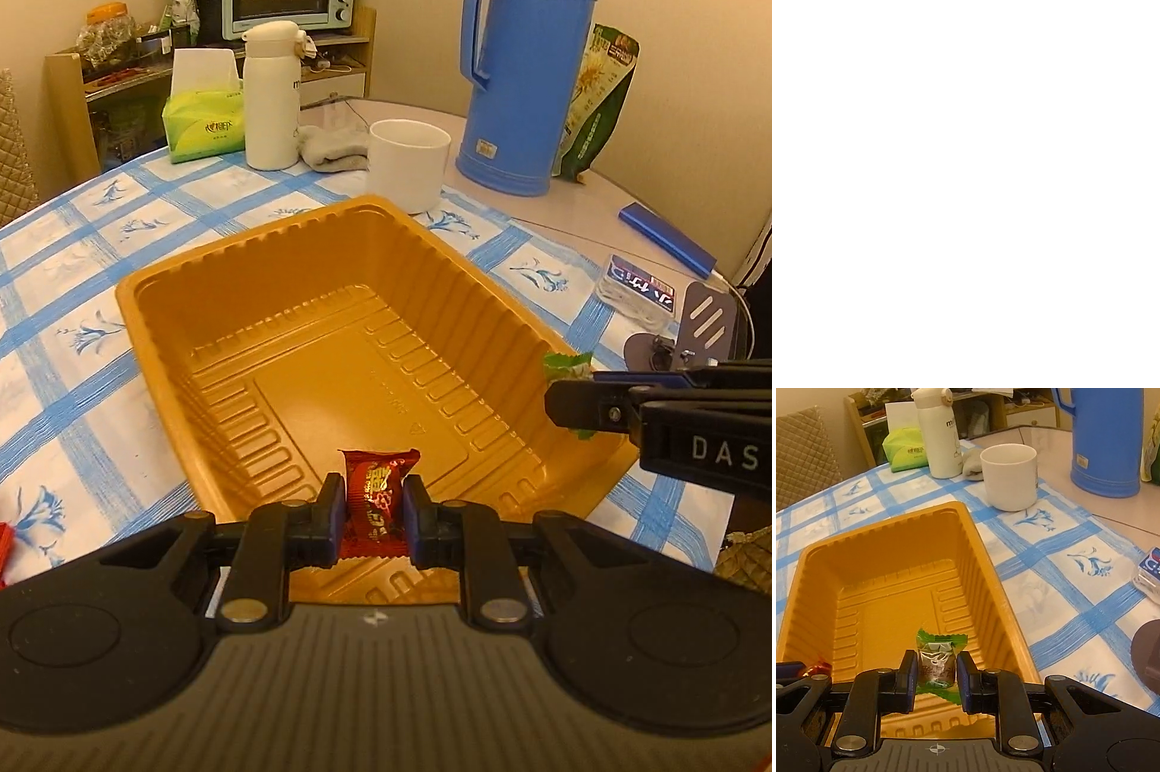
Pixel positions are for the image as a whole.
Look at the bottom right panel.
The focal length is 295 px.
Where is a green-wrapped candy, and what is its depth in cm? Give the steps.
Location: (939, 662)
Endpoints: (934, 694), (941, 634)
Size in the image = √((941 − 934)² + (694 − 634)²) = 60 px
Actual size ≈ 2.9 cm
Distance from the camera = focal length × actual size ÷ size in the image = 295 × 2.9 ÷ 60 = 14.3 cm
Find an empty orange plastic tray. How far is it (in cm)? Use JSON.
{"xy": [796, 598], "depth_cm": 29.3}
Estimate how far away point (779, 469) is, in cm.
106.9
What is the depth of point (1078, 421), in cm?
37.2
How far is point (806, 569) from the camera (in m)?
0.332
